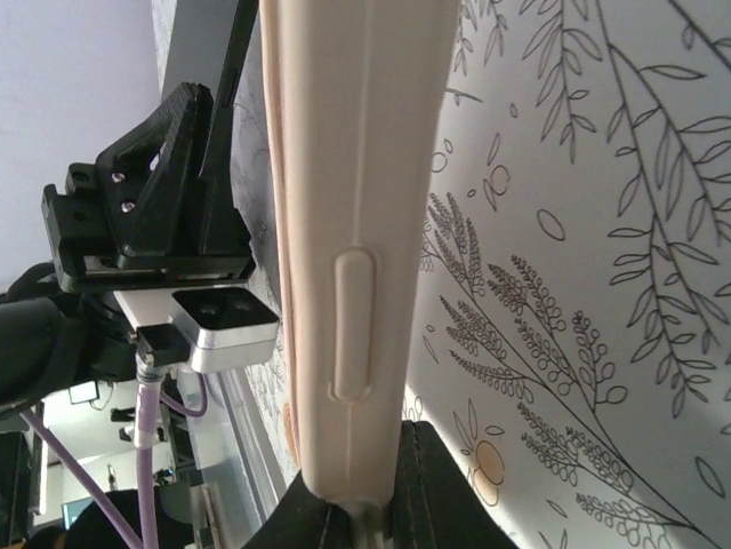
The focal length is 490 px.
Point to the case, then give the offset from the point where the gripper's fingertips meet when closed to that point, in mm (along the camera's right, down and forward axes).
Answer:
[352, 172], offset (-4, -44, -50)

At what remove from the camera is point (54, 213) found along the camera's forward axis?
0.787 ft

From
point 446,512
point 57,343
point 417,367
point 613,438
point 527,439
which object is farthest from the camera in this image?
point 57,343

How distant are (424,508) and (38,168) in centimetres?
87.1

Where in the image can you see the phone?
(208,47)

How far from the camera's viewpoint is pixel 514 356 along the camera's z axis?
0.104 m

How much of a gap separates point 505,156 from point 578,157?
0.73 inches

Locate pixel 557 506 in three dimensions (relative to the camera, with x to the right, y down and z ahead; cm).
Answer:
(3.9, 4.6, 9.7)

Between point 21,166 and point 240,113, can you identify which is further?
point 21,166

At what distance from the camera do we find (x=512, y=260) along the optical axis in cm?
10.1

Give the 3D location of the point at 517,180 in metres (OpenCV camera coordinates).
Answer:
(0.030, -0.019, 0.096)

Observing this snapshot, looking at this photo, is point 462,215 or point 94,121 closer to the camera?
point 462,215

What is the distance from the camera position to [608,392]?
83 mm

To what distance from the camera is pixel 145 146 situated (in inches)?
9.41

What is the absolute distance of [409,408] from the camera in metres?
0.152

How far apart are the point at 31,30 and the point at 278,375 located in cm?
63.9

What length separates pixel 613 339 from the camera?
0.080 meters

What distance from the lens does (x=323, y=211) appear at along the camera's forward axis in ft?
0.153

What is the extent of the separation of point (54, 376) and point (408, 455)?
26.8 cm
